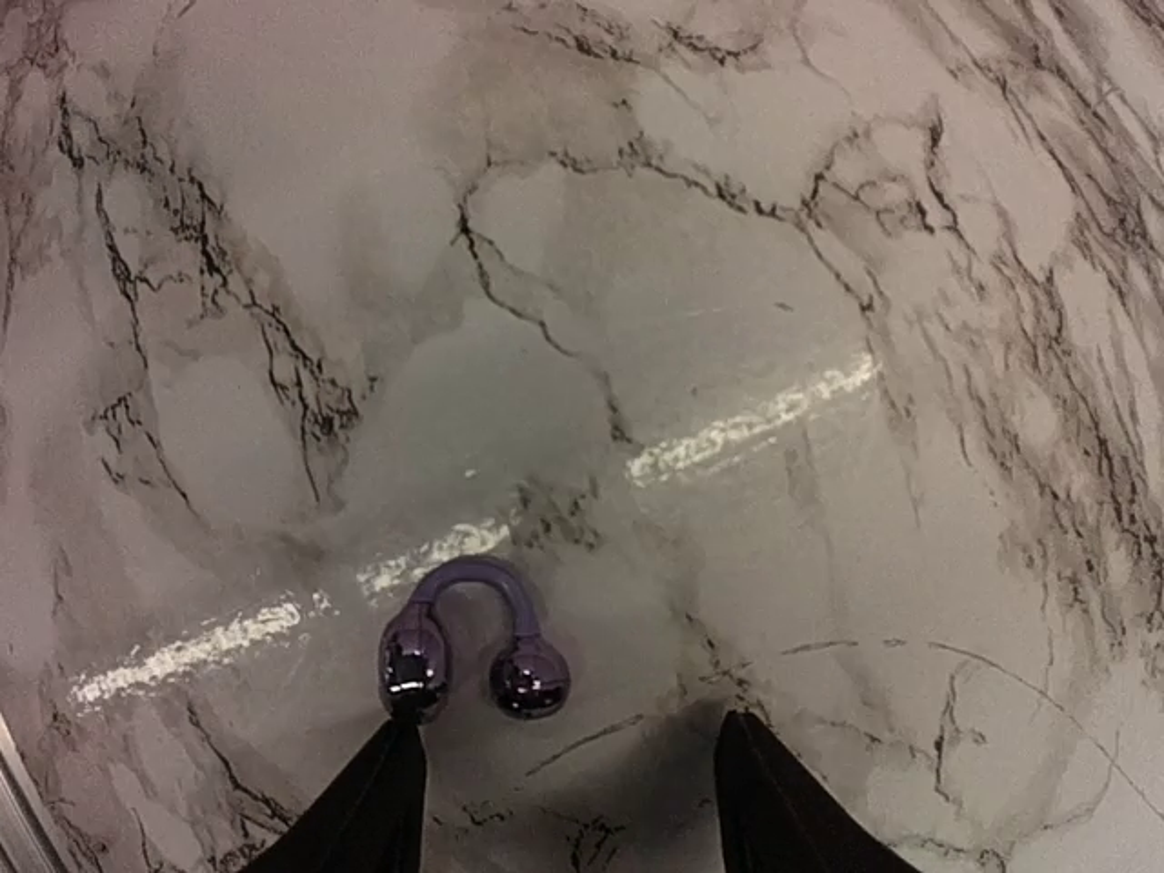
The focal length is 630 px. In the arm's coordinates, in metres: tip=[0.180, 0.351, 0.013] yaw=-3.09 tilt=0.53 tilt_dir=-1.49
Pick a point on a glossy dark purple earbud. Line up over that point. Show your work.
Glossy dark purple earbud: at (531, 672)
Spot straight below the gripper: (574, 741)
Gap right in the picture ~ -0.006 m
Gap up in the picture ~ 0.013 m
Picture right, in the arm's axes = (cos(yaw), sin(yaw)) = (cos(-3.09), sin(-3.09)) = (-0.999, -0.052)
Picture up, in the arm's axes = (-sin(yaw), cos(yaw)) = (0.052, -0.999)
Move = gap right * picture right + gap up * picture up = -0.006 * (-0.999, -0.052) + 0.013 * (0.052, -0.999) = (0.007, -0.013) m
Target = tip + move = (0.180, 0.351) + (0.007, -0.013) = (0.187, 0.338) m
Distance to move = sqrt(0.007**2 + (-0.013)**2) = 0.015 m
Lined up already (within 0.02 m)? 0.015 < 0.02, so yes
